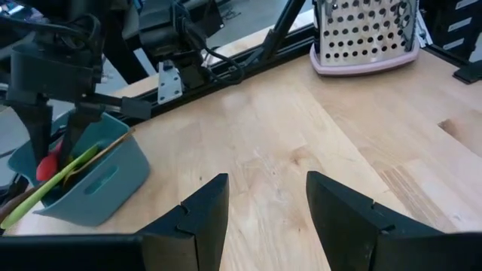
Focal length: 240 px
### need to line up on the grater, how much each way
Answer in m. Format: JSON Count left and up as positive.
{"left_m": -0.163, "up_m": 0.068}

### Distance from the jaw tips to the grater along the approach axis? Answer in m. Format: JSON
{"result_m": 0.275}

